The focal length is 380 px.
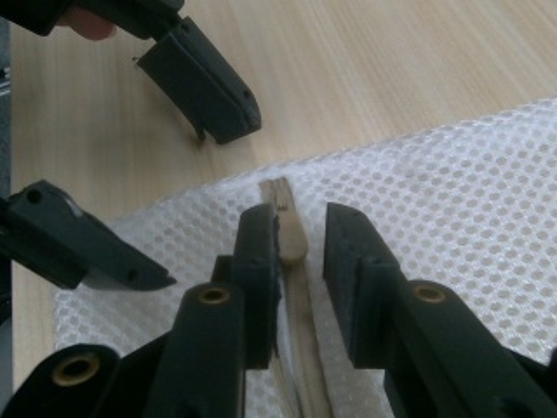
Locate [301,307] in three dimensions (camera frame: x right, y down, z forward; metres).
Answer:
(0.007, 0.030, 0.116)

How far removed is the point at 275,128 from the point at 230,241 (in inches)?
2.13

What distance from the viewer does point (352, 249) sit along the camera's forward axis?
73 mm

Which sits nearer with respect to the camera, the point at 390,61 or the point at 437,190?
the point at 437,190

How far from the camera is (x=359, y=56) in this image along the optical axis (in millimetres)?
153

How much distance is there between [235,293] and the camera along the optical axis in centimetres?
6.5

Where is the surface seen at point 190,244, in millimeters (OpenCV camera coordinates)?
(-28, 11, 120)

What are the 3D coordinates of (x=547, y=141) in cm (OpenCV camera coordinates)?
(8.9, -2.2, 12.8)

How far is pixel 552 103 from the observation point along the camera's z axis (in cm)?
13.2

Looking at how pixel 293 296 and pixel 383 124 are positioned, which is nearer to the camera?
pixel 293 296

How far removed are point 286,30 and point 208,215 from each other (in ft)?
0.300

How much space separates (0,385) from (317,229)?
171mm

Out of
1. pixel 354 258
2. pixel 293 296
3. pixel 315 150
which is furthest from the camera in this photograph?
pixel 315 150

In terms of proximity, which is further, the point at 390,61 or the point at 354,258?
the point at 390,61

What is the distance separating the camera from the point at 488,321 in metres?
0.110

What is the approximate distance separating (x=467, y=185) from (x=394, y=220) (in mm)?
27

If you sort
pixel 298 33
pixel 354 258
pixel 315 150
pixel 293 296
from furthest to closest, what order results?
pixel 298 33, pixel 315 150, pixel 293 296, pixel 354 258

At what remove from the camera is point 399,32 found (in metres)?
0.155

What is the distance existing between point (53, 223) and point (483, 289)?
0.386 ft

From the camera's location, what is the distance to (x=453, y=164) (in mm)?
129

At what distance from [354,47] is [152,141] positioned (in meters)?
0.090

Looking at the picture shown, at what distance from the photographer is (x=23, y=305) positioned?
5.08 inches

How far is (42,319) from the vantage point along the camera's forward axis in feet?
0.415
